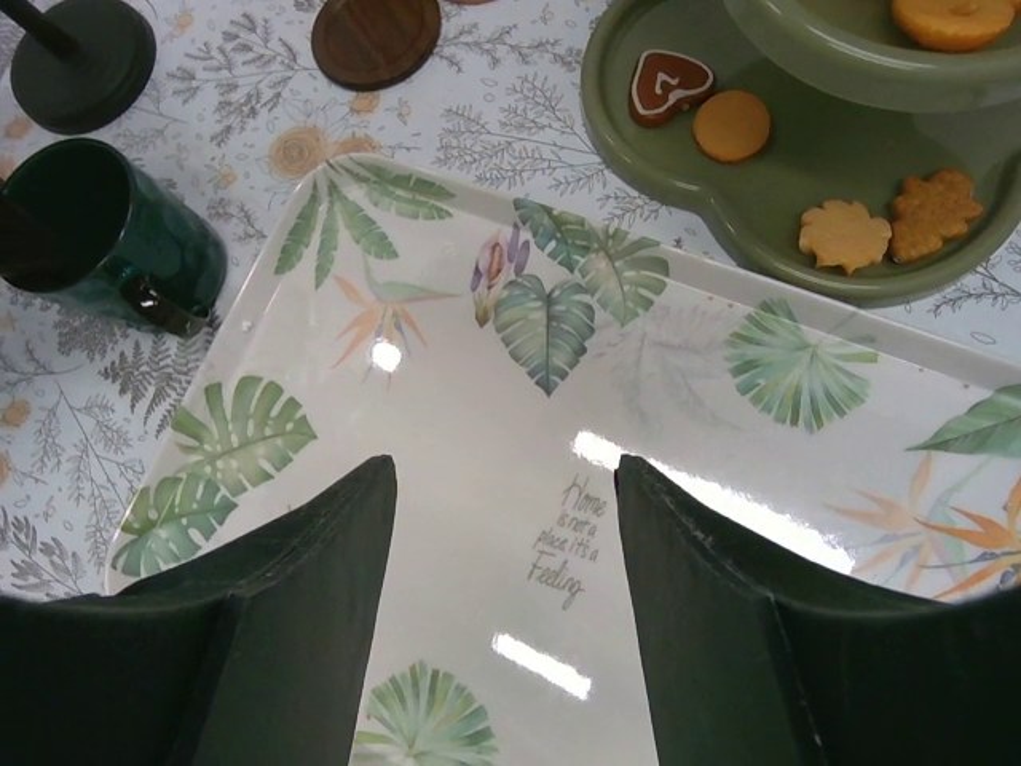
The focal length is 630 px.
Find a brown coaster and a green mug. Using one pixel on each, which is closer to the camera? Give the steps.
Brown coaster: pixel (370, 43), depth ≈ 41.0 cm
Green mug: pixel (83, 214), depth ≈ 36.2 cm
Compare the depths: 36.2 < 41.0
Closer to the camera: green mug
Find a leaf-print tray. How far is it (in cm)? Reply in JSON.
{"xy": [498, 342], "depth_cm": 34.6}
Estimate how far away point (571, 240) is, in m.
0.350
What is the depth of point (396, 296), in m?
0.365
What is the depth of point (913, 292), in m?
0.307
